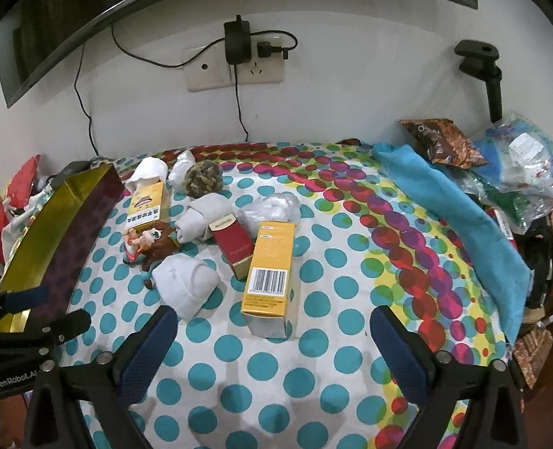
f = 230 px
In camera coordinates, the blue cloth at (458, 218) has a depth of 0.230 m.
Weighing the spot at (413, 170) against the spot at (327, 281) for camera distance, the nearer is the spot at (327, 281).
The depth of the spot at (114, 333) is 0.179 m.
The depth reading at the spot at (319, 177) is 0.331 m.
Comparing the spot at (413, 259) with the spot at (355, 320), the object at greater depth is the spot at (413, 259).
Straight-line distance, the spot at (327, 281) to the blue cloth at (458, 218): 0.192 m.
